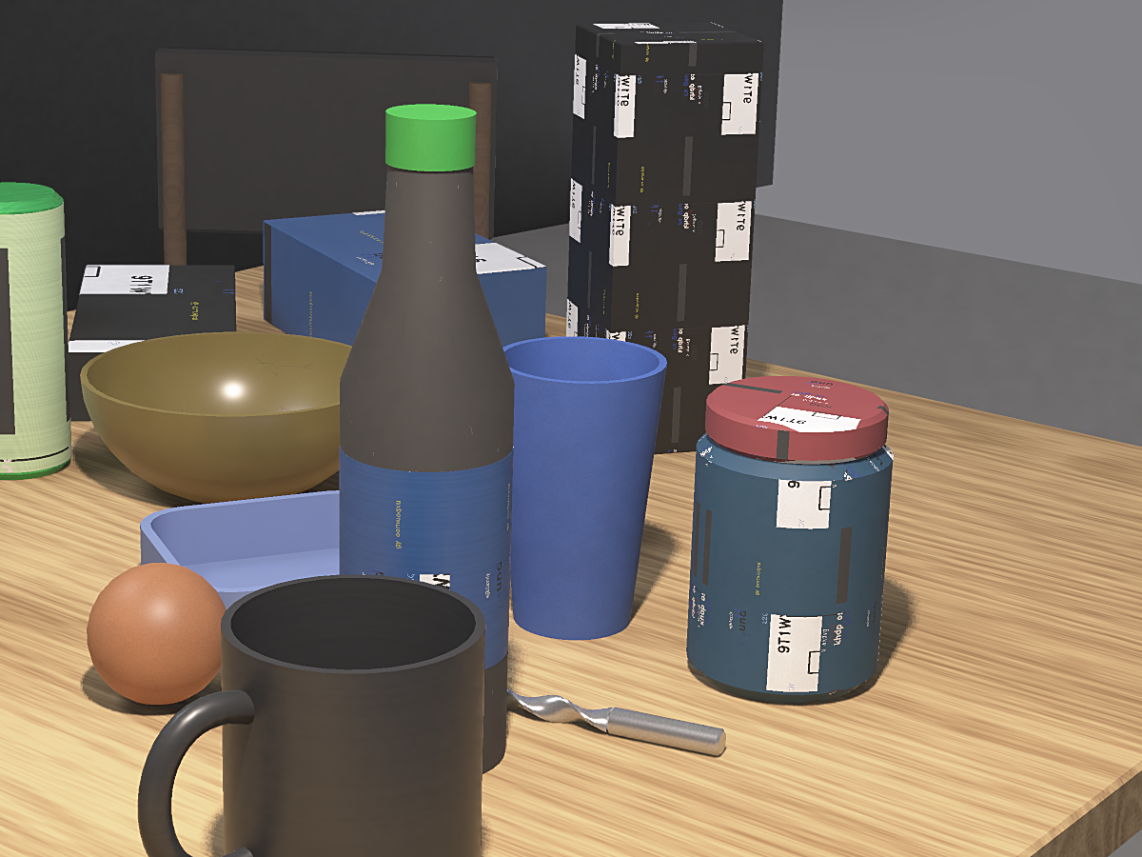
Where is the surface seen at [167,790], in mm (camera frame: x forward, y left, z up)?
(693, 117, -105)

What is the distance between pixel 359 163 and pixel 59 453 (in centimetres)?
186.6

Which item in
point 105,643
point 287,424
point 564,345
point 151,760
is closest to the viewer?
point 151,760

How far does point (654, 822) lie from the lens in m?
0.810

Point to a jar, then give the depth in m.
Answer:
(789,538), 0.883 m

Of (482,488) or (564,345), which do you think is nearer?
(482,488)

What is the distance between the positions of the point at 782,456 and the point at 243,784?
0.256 metres

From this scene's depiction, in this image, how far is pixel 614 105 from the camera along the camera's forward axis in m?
1.143

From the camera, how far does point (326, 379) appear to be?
117.5 cm

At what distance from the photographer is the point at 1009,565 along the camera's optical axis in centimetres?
106.2

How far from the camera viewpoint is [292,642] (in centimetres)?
76.6

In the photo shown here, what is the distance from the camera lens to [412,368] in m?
0.791

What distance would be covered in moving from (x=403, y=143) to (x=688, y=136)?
390mm

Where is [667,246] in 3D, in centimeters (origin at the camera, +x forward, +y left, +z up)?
(116.6, -4.7, 8.9)

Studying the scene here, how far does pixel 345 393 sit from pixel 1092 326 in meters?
4.535

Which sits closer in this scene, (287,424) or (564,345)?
(564,345)

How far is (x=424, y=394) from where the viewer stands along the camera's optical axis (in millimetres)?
791

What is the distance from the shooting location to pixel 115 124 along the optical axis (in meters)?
4.943
